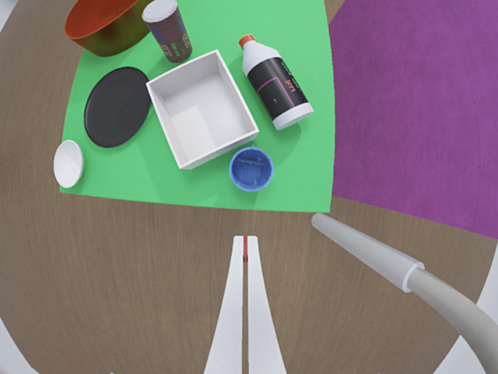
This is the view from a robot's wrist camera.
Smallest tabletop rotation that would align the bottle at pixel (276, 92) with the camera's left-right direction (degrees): 62
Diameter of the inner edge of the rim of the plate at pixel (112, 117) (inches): 6.4
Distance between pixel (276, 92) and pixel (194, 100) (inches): 5.7
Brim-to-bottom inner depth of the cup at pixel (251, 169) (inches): 2.3
